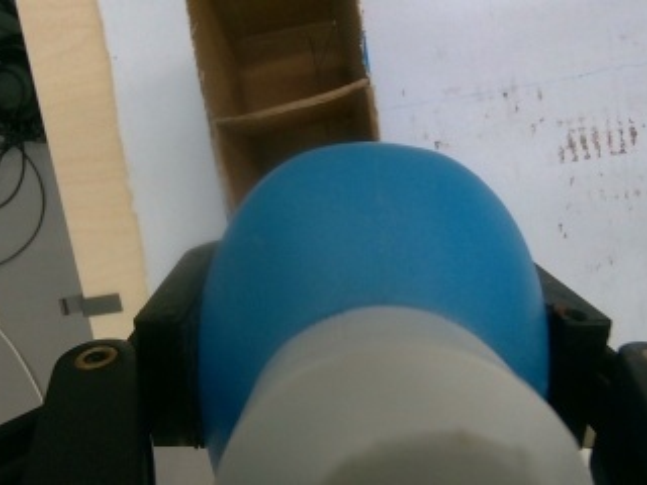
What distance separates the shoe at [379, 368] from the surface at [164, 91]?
The camera can't see the shoe from here.
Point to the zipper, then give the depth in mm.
I can't find the zipper in this picture.
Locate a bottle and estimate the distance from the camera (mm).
[375, 243], 74 millimeters
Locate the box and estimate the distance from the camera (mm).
[284, 61], 408 millimeters
